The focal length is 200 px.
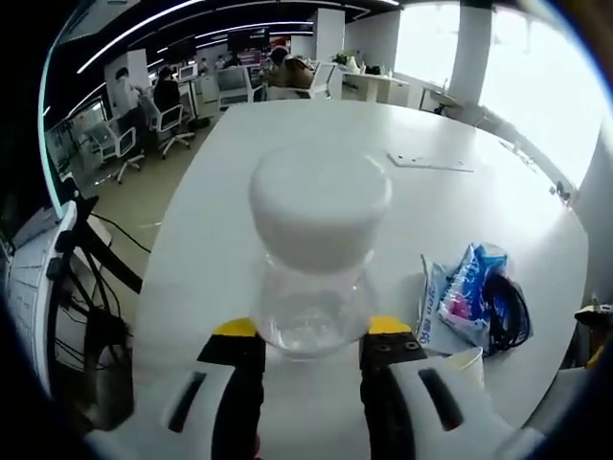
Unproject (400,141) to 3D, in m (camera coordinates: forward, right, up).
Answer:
(0.481, 0.242, 0.239)

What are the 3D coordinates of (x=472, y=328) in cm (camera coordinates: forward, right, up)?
(13.5, 16.0, -10.0)

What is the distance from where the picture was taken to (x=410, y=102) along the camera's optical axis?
2.735 metres

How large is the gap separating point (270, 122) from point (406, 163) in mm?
402

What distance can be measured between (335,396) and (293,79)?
2.468 m

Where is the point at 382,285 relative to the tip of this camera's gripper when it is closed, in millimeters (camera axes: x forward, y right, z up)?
(85, 80, -13)

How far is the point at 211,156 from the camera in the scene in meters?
0.395

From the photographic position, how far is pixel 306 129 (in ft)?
1.605

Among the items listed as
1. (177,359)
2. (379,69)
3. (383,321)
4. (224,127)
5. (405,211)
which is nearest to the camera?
(383,321)

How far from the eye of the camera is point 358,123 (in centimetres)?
55.4

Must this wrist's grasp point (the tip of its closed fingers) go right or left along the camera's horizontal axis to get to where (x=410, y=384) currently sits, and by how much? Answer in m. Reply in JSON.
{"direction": "right", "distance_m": 0.035}

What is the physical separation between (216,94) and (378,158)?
244.8 cm

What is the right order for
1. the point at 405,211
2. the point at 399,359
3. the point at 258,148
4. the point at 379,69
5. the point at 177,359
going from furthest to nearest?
the point at 379,69, the point at 258,148, the point at 405,211, the point at 177,359, the point at 399,359

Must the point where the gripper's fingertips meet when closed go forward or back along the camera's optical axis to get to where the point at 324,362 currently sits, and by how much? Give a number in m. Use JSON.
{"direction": "forward", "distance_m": 0.029}

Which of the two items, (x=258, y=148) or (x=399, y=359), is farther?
(x=258, y=148)

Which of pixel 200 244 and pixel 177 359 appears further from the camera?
pixel 200 244

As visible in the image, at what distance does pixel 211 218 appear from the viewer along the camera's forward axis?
0.876ft

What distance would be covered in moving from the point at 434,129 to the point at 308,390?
866 mm

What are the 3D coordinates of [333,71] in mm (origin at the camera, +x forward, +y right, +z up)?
(1896, 255, 1902)

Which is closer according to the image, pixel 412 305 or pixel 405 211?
pixel 412 305

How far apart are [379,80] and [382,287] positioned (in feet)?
12.095

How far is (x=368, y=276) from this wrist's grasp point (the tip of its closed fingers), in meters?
0.112

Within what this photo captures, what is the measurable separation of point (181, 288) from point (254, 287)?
92mm

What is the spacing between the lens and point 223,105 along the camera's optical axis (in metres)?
1.920

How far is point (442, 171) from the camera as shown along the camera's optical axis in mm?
394

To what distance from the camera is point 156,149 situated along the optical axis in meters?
2.150

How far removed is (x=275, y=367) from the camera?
14.9cm
